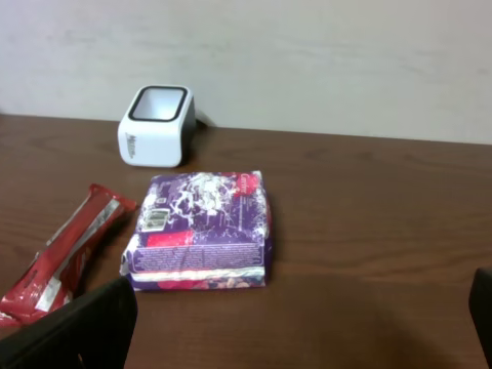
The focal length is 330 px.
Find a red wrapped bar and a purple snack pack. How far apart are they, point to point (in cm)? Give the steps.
Red wrapped bar: at (58, 257), depth ≈ 26.8 cm
Purple snack pack: at (202, 228), depth ≈ 28.1 cm
Gap across the image ≈ 11.6 cm
Depth gap = 28.1 - 26.8 = 1.3 cm
Straight-line distance = sqrt(gap across the image^2 + depth gap^2) = sqrt(11.6^2 + 1.3^2) = 11.7 cm
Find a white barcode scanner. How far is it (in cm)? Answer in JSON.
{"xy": [157, 126], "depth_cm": 45.3}
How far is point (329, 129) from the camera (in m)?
0.606
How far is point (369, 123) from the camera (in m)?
0.595
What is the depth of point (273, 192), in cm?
43.8
